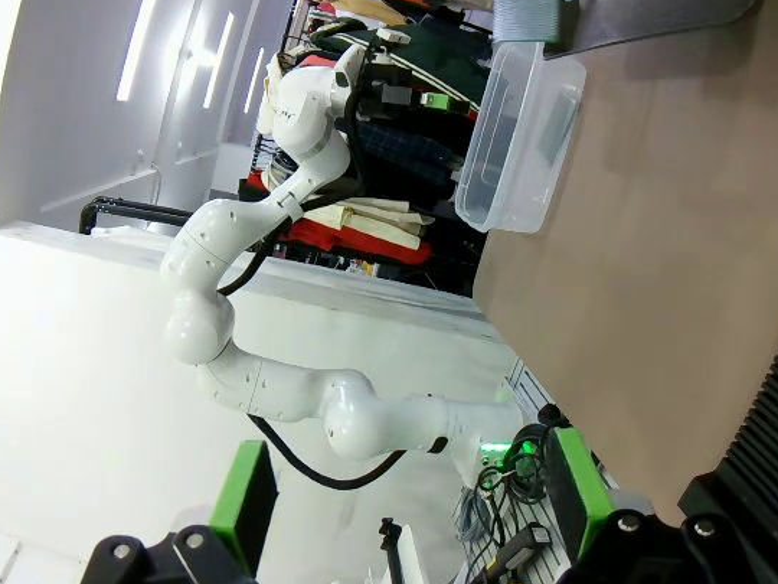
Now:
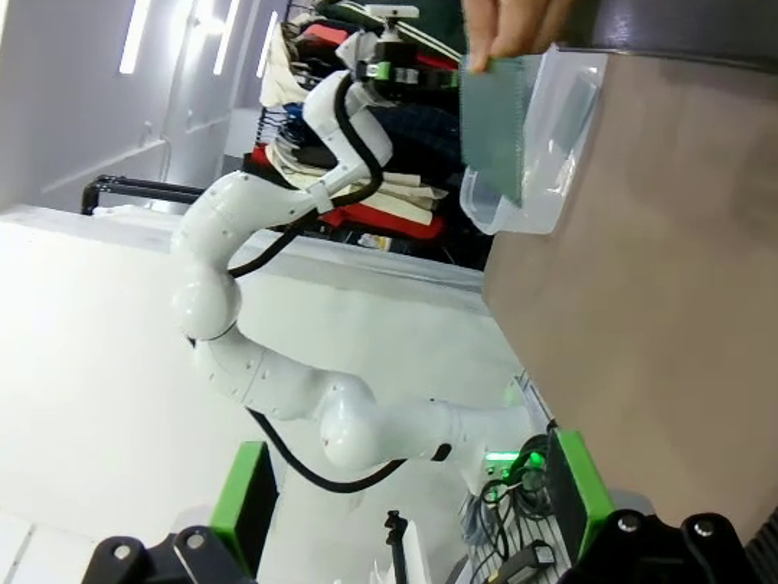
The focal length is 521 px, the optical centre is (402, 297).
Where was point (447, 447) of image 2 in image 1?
[443, 440]
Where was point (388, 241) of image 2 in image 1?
[375, 268]
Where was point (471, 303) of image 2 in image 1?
[459, 326]
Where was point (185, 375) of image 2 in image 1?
[178, 393]
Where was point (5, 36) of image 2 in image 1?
[12, 54]
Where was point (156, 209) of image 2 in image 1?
[152, 231]
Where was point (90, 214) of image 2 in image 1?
[87, 233]
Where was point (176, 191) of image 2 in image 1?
[172, 214]
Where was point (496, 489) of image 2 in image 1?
[491, 479]
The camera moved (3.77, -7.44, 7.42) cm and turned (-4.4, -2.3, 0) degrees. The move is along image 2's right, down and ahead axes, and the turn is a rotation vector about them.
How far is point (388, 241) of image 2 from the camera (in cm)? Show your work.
In image 1: (375, 268)
Lens distortion: small
With the camera's turn undone = (375, 268) rotated by (4.4, 2.3, 0) degrees = (396, 228)
Shift in y = 228 - 241 = -13 px
Pixels from centre = 228 - 297 = -69 px
Depth = (focal length * move down - pixels from centre * move ahead) / shift = (521 * (-7.44) - (-69) * 7.42) / (-13) = (-3876.24 - (-511.98)) / (-13) = -3364.26 / (-13) = 258.8 cm
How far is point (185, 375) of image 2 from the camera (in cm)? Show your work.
In image 1: (178, 393)
Lens distortion: too large to triangulate
Depth by eye: about 197.3 cm
